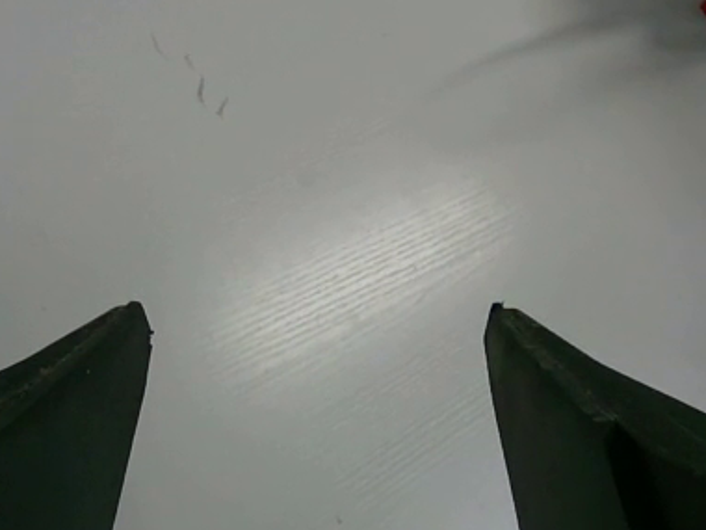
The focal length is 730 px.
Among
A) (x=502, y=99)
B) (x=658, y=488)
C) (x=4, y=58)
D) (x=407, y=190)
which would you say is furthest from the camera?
(x=502, y=99)

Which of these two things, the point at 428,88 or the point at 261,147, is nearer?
the point at 261,147

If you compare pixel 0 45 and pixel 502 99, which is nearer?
pixel 0 45

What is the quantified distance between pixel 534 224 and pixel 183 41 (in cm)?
26.7

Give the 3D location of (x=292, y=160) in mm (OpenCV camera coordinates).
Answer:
(-39, -67, 465)

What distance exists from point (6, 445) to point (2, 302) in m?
0.341

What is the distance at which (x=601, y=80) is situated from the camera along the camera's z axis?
1.822 feet

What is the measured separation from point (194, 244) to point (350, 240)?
98 mm

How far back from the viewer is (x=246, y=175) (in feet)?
1.490

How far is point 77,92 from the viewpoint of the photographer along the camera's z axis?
1.417ft

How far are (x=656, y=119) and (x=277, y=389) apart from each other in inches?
14.27

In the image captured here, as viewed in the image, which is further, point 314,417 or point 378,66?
point 378,66

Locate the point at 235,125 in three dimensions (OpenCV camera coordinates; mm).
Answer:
(-75, -89, 458)

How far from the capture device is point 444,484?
0.454 meters

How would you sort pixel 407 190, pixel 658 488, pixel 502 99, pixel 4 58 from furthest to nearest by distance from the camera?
pixel 502 99 > pixel 407 190 > pixel 4 58 > pixel 658 488

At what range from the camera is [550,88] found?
539mm

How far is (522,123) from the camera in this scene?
1.724ft

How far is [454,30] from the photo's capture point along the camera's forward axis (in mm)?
523

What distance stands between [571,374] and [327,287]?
355 millimetres

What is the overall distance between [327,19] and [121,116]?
0.157 m

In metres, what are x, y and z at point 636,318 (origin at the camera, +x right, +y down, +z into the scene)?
(0.202, 0.038, 0.521)

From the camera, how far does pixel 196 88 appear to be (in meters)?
0.455

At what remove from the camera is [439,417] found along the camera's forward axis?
46.1 cm
